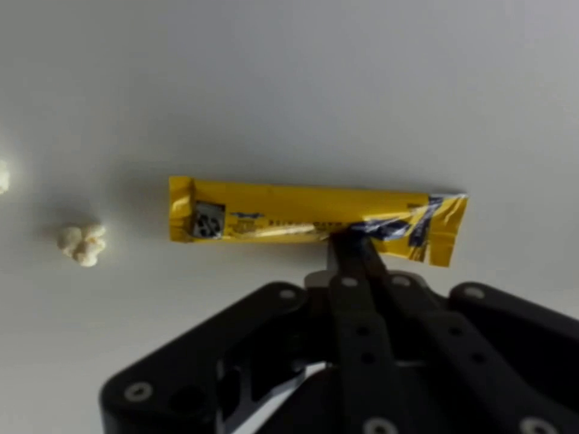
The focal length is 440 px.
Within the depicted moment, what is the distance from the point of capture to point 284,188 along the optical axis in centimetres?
15.5

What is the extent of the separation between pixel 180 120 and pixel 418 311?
0.323 feet

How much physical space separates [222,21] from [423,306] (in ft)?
0.338

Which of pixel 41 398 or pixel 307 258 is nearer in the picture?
pixel 307 258

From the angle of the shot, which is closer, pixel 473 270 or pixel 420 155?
pixel 420 155

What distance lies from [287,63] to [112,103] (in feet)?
0.199

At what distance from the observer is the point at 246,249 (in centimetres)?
17.5

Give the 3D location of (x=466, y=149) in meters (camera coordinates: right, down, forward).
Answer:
(0.062, -0.024, 0.160)

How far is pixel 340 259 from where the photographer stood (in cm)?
14.6

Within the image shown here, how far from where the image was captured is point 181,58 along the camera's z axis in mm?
142

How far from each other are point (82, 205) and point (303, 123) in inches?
3.48

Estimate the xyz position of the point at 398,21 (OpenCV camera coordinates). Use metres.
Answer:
(0.034, -0.061, 0.140)

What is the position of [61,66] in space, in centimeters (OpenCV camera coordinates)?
(-7.5, -4.9, 14.1)

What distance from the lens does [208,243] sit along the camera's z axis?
174 millimetres

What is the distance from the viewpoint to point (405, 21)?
0.140 metres

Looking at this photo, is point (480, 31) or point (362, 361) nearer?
point (362, 361)

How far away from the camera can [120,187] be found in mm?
162

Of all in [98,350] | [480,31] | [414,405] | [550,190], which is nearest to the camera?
[414,405]

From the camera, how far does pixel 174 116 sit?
15.0cm

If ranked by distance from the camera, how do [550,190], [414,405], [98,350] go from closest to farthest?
[414,405] < [550,190] < [98,350]

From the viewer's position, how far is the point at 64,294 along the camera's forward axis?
0.183 m

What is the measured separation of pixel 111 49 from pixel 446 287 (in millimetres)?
155
